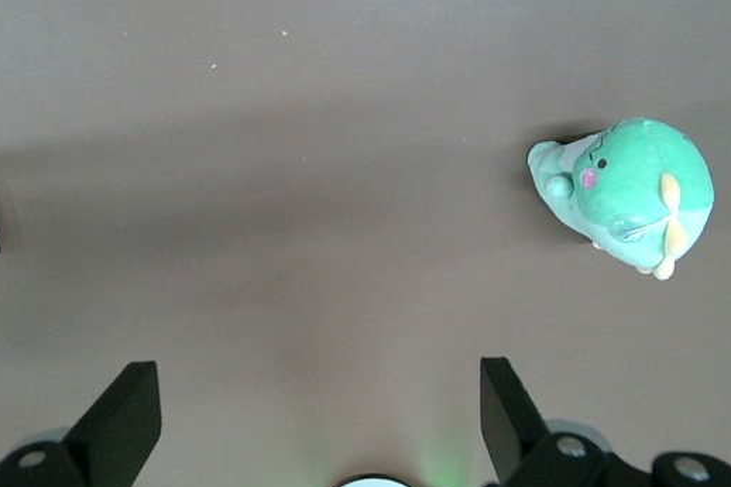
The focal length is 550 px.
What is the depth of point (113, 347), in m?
0.67
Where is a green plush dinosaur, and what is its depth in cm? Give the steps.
Position in the image: (627, 189)
Edges: (584, 235), (665, 125)
Size in pixels = sqrt((665 - 584)^2 + (235 - 125)^2) = 137 px
Real size: about 11.1 cm
Distance = focal length * real size / size in pixels = 550 * 11.1 / 137 = 44.6 cm
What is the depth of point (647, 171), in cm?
41.1
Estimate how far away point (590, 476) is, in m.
0.10
